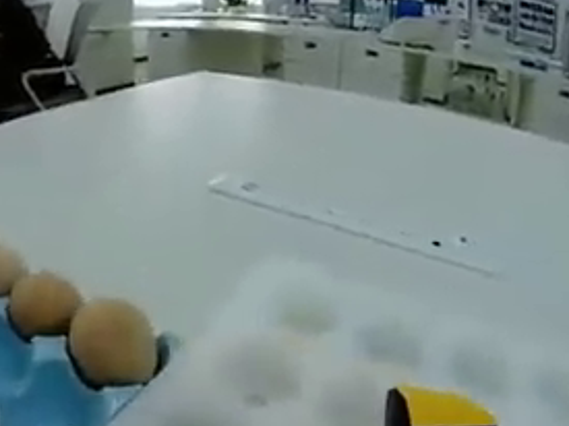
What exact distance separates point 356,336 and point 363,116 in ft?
2.018

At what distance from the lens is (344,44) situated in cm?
254.8

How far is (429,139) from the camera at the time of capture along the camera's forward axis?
699 mm

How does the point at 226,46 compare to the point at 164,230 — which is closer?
the point at 164,230

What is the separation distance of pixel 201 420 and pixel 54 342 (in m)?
0.085

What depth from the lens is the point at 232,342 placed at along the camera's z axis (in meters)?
0.216

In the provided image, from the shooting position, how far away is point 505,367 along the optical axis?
212 millimetres

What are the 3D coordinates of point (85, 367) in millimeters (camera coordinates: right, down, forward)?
(-91, 75, 182)

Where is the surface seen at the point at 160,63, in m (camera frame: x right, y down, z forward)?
(-0.952, -1.193, 3.211)

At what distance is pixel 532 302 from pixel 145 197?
1.241 ft

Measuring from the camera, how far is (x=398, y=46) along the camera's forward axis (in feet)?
7.968

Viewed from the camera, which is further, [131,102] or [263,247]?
[131,102]

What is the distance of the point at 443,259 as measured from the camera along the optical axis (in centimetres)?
36.8

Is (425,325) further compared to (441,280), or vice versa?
(441,280)

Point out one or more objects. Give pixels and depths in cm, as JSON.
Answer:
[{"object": "white tray", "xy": [431, 362], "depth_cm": 21.6}]

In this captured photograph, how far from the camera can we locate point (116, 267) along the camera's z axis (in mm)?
314

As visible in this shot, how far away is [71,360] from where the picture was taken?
18.5 centimetres

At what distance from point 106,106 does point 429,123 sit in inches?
24.28
